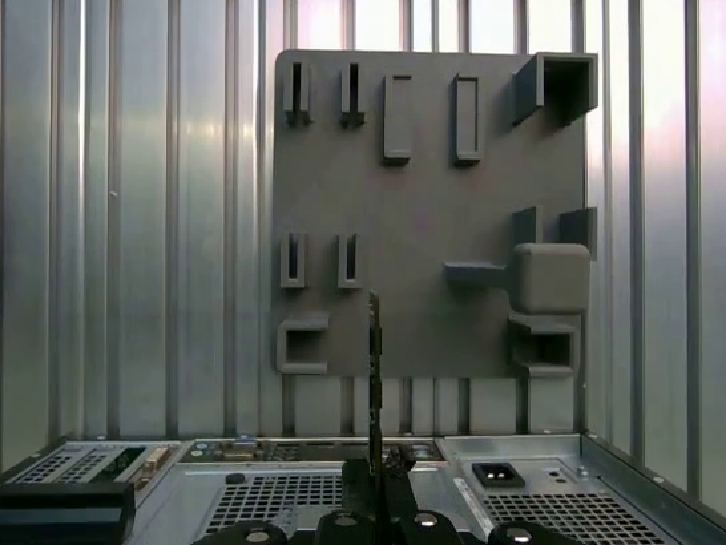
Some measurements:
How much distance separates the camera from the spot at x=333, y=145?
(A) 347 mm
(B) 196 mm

A

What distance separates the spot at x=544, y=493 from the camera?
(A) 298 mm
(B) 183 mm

A

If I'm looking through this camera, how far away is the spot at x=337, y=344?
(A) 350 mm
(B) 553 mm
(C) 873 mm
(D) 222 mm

A

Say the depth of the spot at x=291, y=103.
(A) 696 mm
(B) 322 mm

B

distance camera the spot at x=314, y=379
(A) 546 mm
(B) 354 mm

B

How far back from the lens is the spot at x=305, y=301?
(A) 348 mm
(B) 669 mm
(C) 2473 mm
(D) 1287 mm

A

